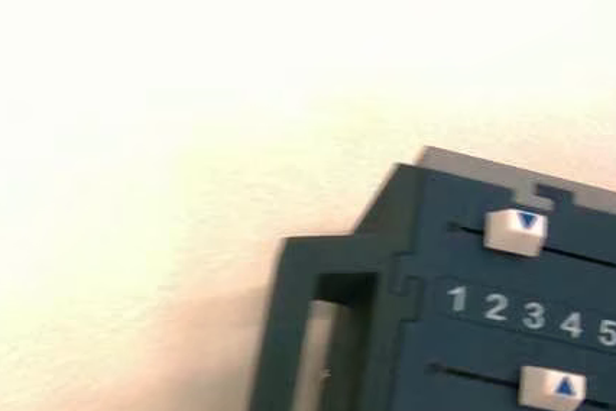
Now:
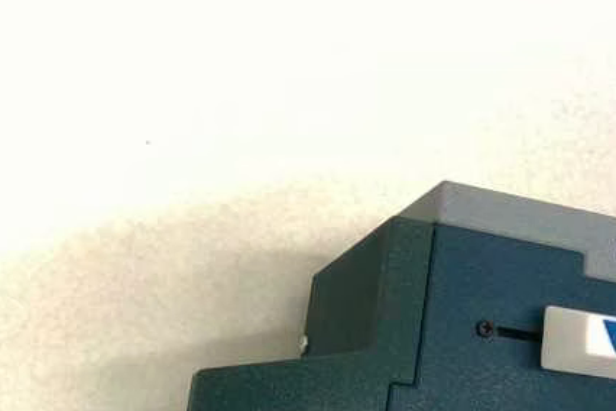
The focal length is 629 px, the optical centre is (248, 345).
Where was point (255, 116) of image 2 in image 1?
[256, 35]
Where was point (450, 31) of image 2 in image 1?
out of view
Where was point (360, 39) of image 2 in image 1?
out of view
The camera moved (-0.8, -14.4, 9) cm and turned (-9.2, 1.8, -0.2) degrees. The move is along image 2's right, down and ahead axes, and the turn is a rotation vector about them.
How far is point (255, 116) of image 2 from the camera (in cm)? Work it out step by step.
Match in image 1: (256, 35)
Lens distortion: small
With the camera's turn undone = (256, 35) rotated by (9.2, -1.8, 0.2) degrees = (237, -103)
Parallax in y = -103 - 116 = -219 px
Pixels from centre = -103 - 345 = -448 px
Depth = (focal length * move down - pixels from centre * move ahead) / parallax = (629 * (-14.4) - (-448) * 9) / (-219) = (-9057.6 - (-4032)) / (-219) = -5025.6 / (-219) = 22.9 cm
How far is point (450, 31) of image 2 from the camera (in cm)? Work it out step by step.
Match in image 1: out of view, so can't triangulate
Depth ~ 24.1 cm
